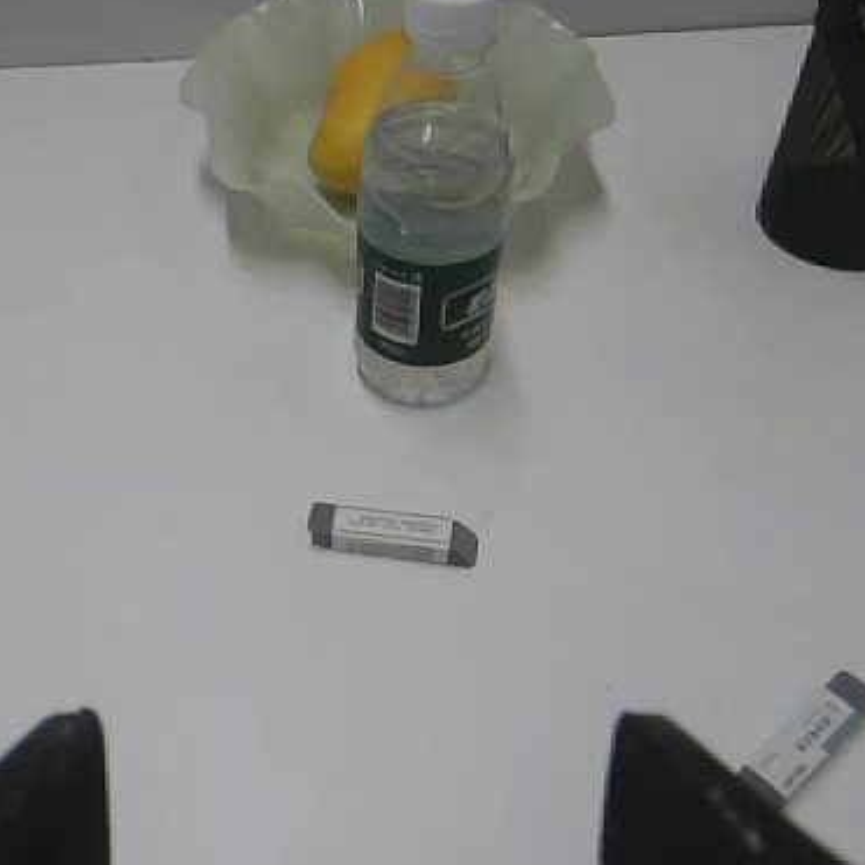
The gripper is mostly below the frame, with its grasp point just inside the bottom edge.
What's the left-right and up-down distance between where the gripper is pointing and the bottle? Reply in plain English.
The alignment correction needed for the bottle in the gripper frame is 3.5 cm right and 3.5 cm up.
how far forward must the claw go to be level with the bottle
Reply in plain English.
The approach depth from the fingertips to the bottle is about 32.7 cm.
